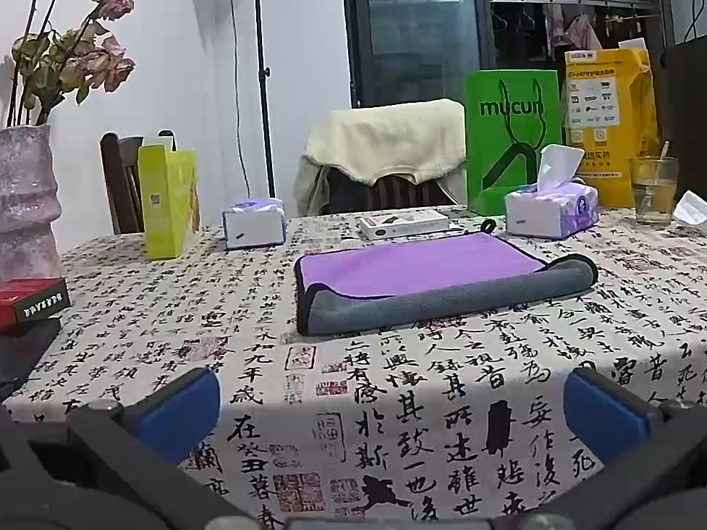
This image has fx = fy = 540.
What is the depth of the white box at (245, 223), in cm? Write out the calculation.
Real size ≈ 10.3 cm
Edges: (223, 226), (285, 220)
Apparent size = √((285 - 223)² + (226 - 220)²) = 62 px
Distance = focal length · real size / apparent size = 540 · 10.3 / 62 = 89.7 cm
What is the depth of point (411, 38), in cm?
244.3
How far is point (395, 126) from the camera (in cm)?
180.7
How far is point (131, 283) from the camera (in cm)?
67.5
